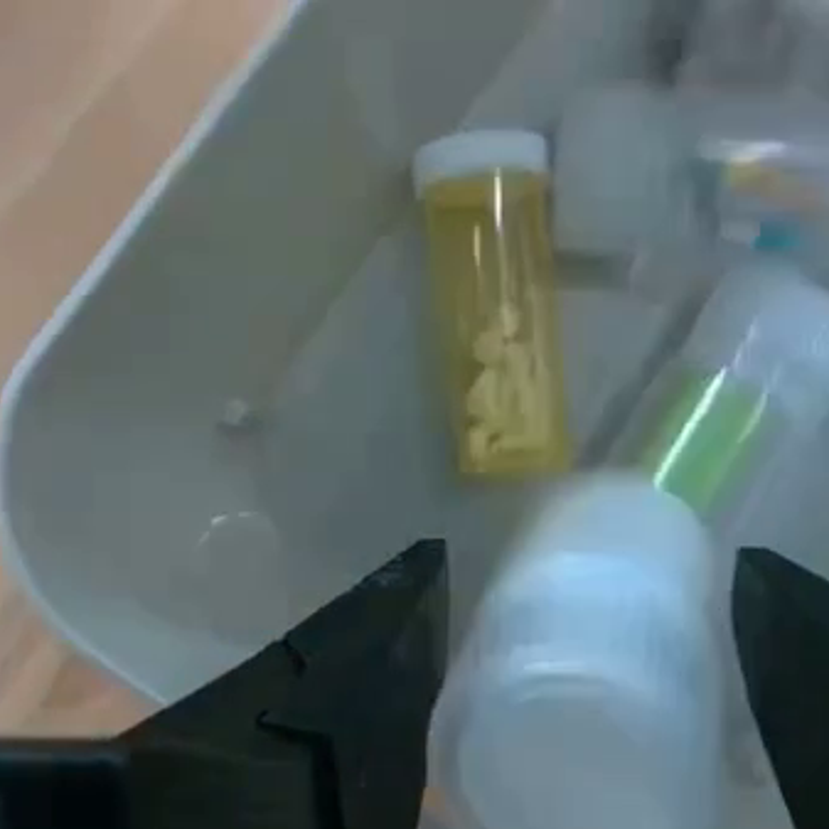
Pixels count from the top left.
- What's the distance from the claw tips to the yellowish pill bottle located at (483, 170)? A rough figure will do.
- 9 cm
